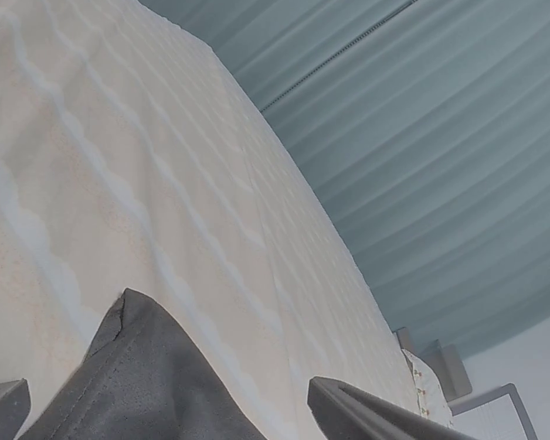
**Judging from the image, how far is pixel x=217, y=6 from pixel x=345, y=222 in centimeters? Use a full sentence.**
Measured point to point, pixel x=217, y=6 and pixel x=345, y=222 are 110.6 cm apart.

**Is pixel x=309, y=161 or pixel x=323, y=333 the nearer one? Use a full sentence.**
Of pixel x=323, y=333 and pixel x=309, y=161, the one nearer the lens is pixel x=323, y=333.

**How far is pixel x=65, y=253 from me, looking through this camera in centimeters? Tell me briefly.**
Pixel x=65, y=253 is at a depth of 11.6 cm.

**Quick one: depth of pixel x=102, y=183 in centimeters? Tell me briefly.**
The camera depth at pixel x=102, y=183 is 16.3 cm.

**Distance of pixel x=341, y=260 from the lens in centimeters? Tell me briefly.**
Pixel x=341, y=260 is at a depth of 87.0 cm.

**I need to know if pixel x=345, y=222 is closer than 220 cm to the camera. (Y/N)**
Y

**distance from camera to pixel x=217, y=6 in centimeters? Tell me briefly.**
The photo places pixel x=217, y=6 at a depth of 117.9 cm.

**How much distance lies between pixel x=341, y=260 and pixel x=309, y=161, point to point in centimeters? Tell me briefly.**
Between pixel x=341, y=260 and pixel x=309, y=161, the distance is 62.2 cm.

